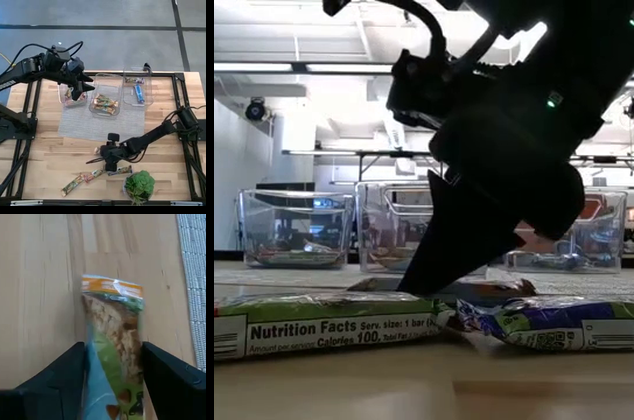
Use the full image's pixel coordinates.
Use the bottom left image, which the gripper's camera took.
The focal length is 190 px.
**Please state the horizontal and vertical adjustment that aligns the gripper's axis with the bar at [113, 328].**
0.2 centimetres to the left and 1.9 centimetres up.

